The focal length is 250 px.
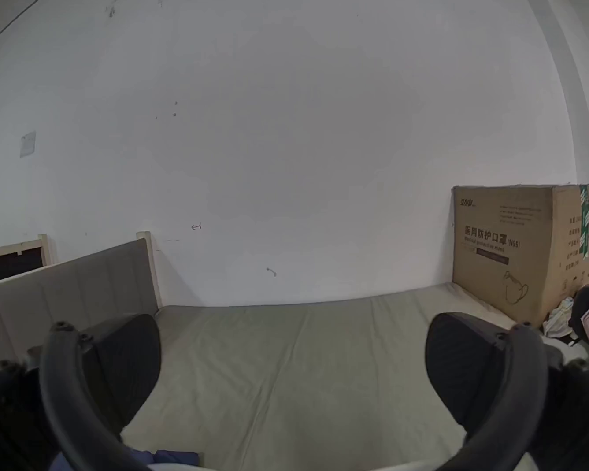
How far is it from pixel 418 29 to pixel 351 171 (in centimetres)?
91.4

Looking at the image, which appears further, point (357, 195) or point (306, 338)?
point (357, 195)

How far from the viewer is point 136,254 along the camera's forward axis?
3.170 ft

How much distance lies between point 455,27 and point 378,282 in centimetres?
152.5

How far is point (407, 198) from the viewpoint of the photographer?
1.08m

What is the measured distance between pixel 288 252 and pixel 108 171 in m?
1.02

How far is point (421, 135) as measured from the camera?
1029mm

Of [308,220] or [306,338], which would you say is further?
[308,220]

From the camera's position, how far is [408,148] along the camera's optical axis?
3.413 ft

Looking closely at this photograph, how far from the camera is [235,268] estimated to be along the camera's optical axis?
112.7cm

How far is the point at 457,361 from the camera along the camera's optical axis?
68 mm

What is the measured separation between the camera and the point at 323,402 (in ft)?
1.76

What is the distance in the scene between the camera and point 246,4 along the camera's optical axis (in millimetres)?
897

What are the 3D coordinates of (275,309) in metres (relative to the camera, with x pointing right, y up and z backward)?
(-0.084, -0.333, -1.102)

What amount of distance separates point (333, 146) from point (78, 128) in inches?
56.71

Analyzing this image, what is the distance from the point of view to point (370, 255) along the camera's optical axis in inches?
44.22

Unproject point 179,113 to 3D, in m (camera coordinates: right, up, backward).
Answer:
(-0.547, 0.559, -1.002)

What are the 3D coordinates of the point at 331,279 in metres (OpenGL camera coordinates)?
(0.171, -0.202, -1.137)

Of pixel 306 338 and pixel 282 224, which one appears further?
pixel 282 224

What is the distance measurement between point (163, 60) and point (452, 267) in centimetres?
184.9

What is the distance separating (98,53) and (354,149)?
1620mm
